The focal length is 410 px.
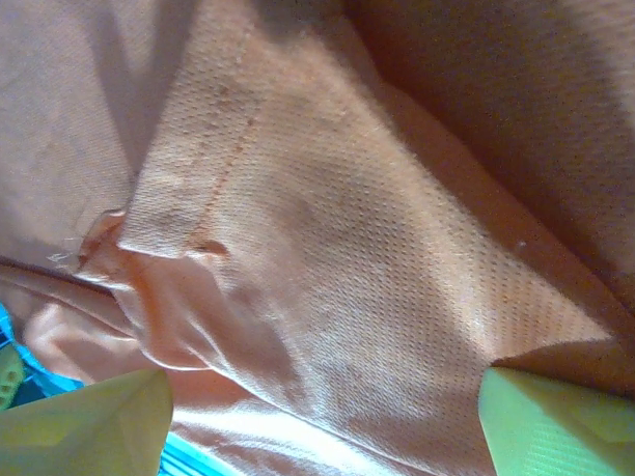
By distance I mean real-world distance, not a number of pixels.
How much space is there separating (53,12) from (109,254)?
0.080 metres

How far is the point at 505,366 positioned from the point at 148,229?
96 millimetres

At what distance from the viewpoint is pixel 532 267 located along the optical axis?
0.069 meters

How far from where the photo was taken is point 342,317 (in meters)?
0.098

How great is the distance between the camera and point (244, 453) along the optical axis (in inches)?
7.13

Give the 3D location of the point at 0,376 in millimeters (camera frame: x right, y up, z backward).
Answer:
(-309, -135, -392)

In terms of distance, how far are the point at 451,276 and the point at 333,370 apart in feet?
0.156

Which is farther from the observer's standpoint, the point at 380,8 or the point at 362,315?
the point at 362,315

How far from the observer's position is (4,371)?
0.395 m

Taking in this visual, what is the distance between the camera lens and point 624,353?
69 millimetres

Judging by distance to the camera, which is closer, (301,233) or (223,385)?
(301,233)

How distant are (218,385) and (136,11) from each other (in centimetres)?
13.2

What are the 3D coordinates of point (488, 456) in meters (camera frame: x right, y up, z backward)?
(0.041, -0.053, -0.096)

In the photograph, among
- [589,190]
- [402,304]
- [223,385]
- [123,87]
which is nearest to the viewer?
[589,190]

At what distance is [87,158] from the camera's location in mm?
152

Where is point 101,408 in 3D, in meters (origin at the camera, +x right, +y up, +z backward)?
(-0.038, -0.030, -0.071)

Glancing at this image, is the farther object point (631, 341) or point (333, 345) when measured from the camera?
point (333, 345)

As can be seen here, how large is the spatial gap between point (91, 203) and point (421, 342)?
144 millimetres

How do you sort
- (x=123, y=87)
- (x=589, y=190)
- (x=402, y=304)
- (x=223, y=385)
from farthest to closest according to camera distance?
(x=223, y=385), (x=123, y=87), (x=402, y=304), (x=589, y=190)

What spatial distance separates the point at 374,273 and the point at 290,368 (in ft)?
0.163

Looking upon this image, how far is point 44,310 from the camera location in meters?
0.252

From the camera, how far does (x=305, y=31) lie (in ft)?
0.228

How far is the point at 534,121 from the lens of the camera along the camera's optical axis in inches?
2.44
